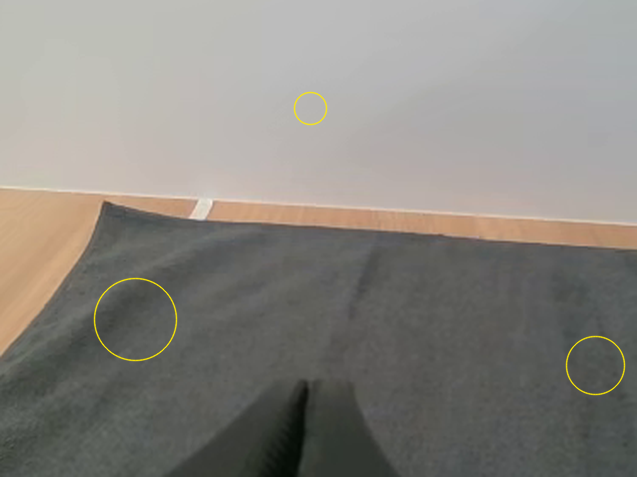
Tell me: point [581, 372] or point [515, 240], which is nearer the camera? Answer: Point [581, 372]
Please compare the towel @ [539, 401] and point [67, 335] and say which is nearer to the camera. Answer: The towel @ [539, 401]
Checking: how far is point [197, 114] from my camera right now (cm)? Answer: 47.4 centimetres
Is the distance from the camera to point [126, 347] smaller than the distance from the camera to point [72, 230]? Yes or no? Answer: Yes
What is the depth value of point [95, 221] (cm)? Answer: 47.6 centimetres
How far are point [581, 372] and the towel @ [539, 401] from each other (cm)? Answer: 3.5 centimetres
